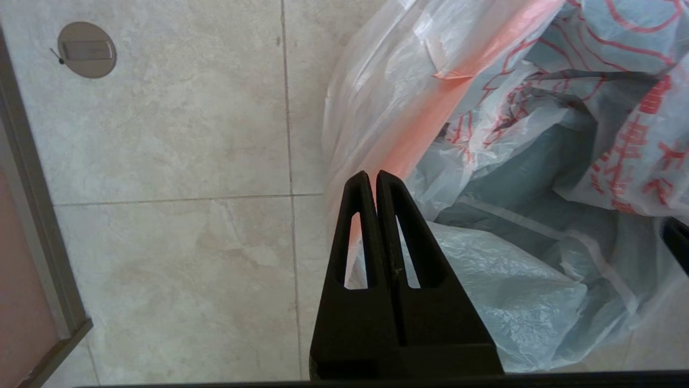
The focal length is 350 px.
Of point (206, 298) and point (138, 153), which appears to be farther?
point (206, 298)

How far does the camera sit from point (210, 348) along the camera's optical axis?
544 millimetres

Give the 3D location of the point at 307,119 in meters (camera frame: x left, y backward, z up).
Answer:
(0.048, -0.453, 0.103)

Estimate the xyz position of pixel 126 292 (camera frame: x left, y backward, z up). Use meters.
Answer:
(0.316, -0.502, -0.137)

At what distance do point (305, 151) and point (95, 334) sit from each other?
1.378 feet

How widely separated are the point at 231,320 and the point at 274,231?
0.16 meters

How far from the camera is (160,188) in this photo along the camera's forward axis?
461 mm

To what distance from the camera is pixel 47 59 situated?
0.41m

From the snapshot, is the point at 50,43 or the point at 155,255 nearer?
the point at 50,43

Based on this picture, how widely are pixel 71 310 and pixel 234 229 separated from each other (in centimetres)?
24.9

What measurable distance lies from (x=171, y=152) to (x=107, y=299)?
245 millimetres

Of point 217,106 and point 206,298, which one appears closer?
point 217,106

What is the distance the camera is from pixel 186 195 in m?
0.47

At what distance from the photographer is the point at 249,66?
0.43 m

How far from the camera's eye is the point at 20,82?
408 mm

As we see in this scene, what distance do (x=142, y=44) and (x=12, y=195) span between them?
0.23 metres

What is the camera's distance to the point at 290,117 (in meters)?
0.45

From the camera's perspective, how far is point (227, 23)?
0.41 meters

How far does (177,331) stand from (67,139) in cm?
30.7

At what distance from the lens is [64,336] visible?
18.42 inches

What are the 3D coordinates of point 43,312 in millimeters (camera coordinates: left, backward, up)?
(379, -435, -144)
